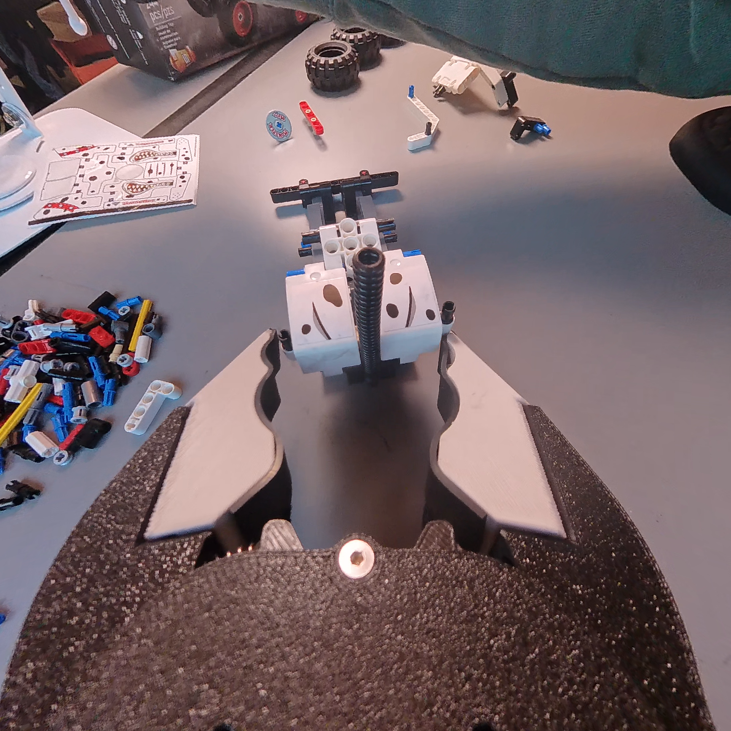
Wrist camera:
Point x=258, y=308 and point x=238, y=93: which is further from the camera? point x=238, y=93
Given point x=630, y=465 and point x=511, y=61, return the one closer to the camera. point x=630, y=465
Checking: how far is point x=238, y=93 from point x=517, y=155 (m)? 0.302
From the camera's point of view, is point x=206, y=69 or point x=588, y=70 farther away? point x=206, y=69
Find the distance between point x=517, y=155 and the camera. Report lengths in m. 0.267
